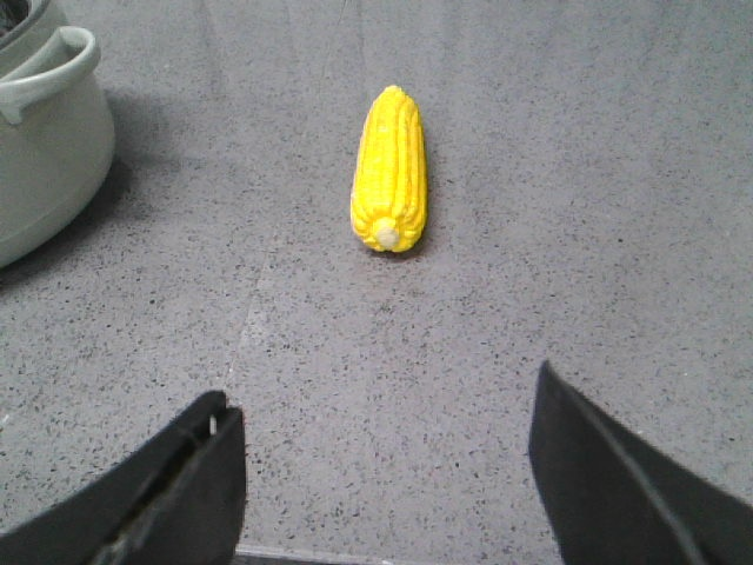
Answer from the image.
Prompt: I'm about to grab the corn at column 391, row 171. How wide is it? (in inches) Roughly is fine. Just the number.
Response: 2

